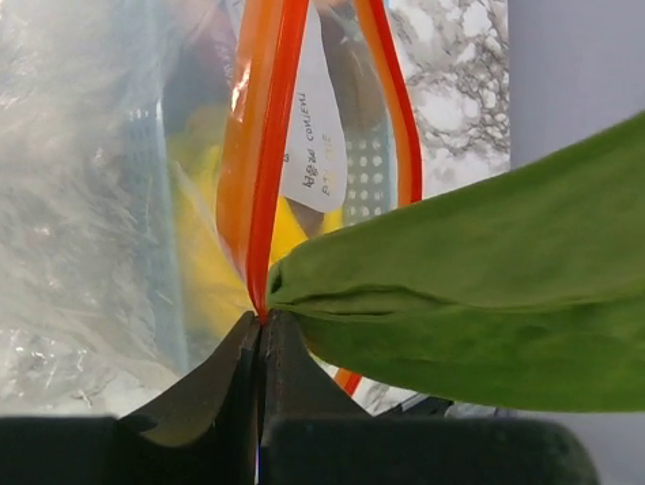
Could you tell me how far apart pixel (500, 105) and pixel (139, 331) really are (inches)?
21.2

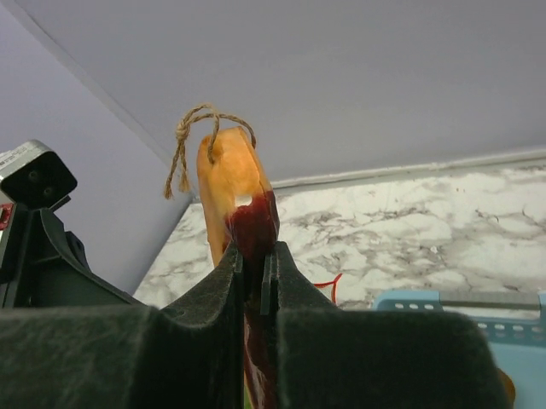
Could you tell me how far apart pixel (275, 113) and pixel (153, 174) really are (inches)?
14.6

